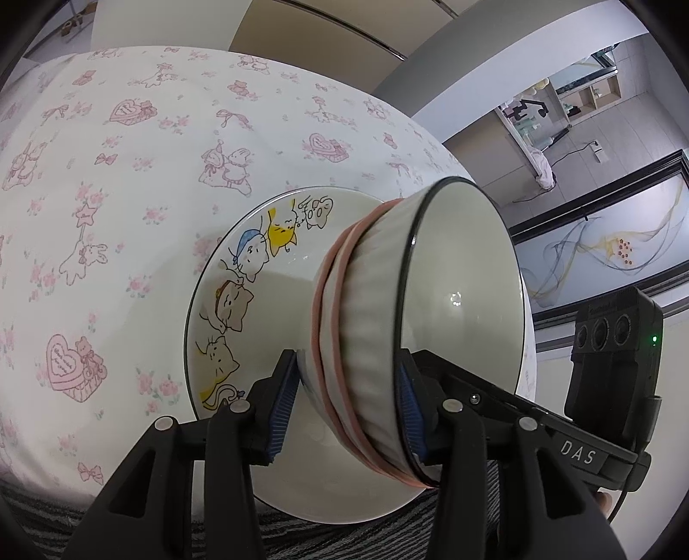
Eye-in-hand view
So how far is the point at (432, 406) from the point at (383, 294)?
A: 2.5 centimeters
B: 9.3 centimeters
C: 3.9 centimeters
D: 6.0 centimeters
Answer: C
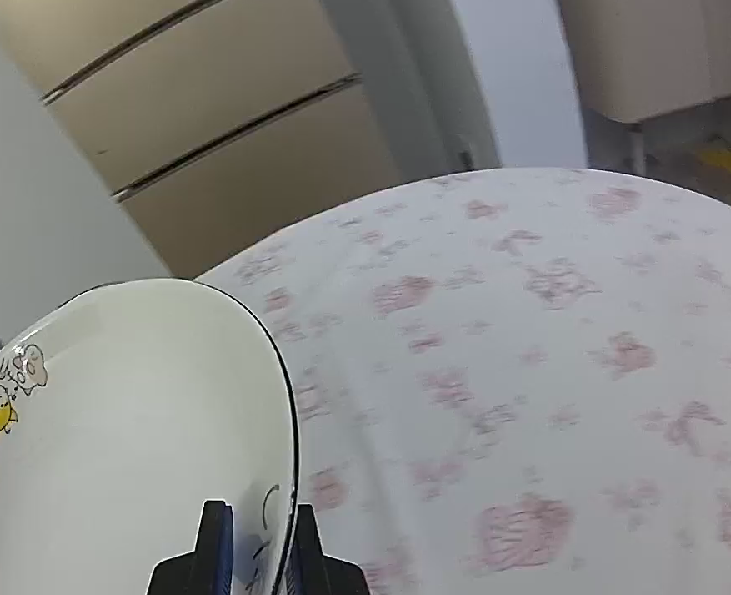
So how far is the point at (416, 335) from the point at (563, 477)?
A: 23.9 centimeters
B: 14.0 centimeters
Answer: B
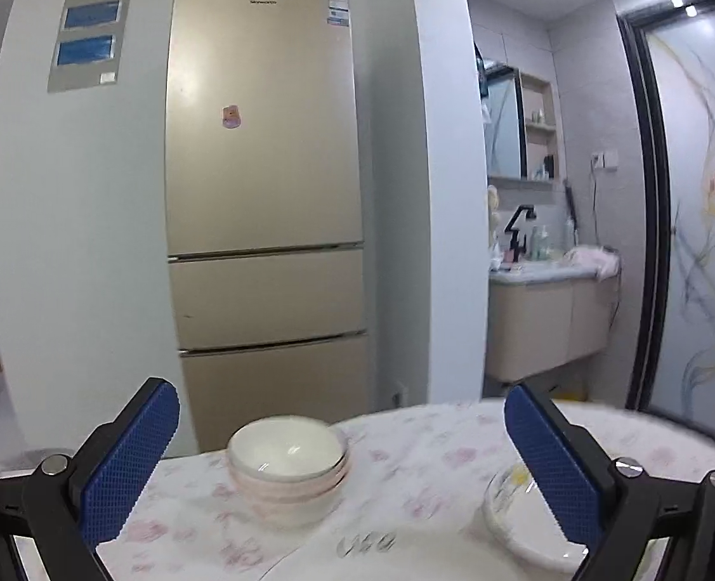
So how far is the point at (464, 60) from the point at (620, 189)?
A: 35.2 centimeters
B: 76.3 centimeters
C: 112.4 centimeters
D: 51.8 centimeters
Answer: C
